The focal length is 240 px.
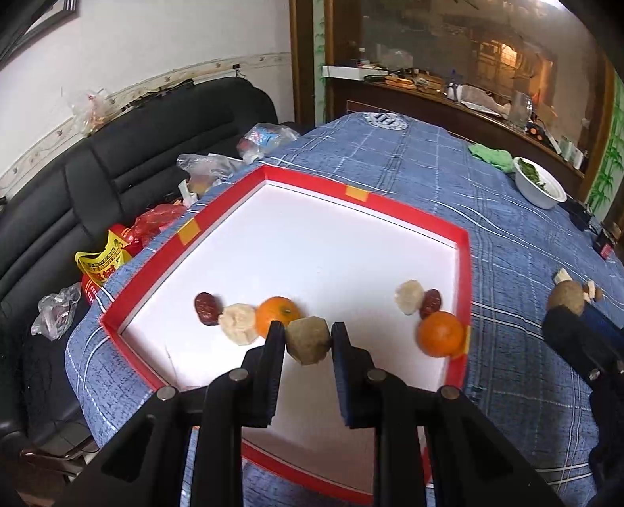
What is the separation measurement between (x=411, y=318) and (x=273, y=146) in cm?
84.3

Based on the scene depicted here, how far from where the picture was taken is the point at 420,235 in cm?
25.2

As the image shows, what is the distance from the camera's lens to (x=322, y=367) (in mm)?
154

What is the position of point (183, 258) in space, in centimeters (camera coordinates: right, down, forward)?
(-12.5, 0.3, 21.6)

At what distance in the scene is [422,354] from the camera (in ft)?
0.522

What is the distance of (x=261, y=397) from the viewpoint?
0.069 meters

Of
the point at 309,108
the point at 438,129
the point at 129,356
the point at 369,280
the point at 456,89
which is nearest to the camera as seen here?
the point at 129,356

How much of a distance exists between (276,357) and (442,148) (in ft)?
1.867

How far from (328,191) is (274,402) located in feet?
0.797

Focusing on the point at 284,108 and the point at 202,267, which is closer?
the point at 202,267

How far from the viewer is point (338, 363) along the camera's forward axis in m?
0.090

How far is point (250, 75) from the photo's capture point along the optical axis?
43.59 inches

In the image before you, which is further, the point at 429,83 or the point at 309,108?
the point at 309,108

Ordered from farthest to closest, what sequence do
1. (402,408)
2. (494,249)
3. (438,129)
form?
1. (438,129)
2. (494,249)
3. (402,408)

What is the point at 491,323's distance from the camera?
0.176 metres

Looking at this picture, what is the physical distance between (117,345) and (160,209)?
0.619 meters

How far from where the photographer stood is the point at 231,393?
65 mm

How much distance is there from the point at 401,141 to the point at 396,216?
1.026 feet

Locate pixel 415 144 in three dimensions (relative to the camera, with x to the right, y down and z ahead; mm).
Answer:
(226, -240, 466)

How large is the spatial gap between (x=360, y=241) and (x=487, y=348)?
161mm

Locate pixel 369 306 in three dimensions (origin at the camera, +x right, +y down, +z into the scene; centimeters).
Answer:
(4.6, 4.2, 19.0)

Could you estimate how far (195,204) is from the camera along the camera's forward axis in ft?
0.943

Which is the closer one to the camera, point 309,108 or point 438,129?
point 438,129
